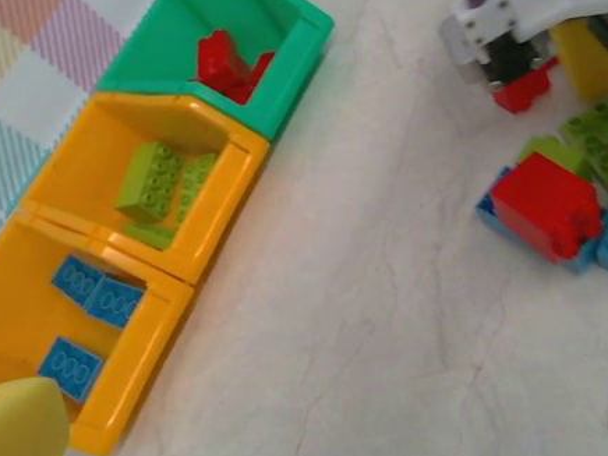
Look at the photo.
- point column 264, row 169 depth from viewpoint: 44.4 centimetres.
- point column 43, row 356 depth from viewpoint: 47.3 centimetres.
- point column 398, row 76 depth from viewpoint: 41.4 centimetres.
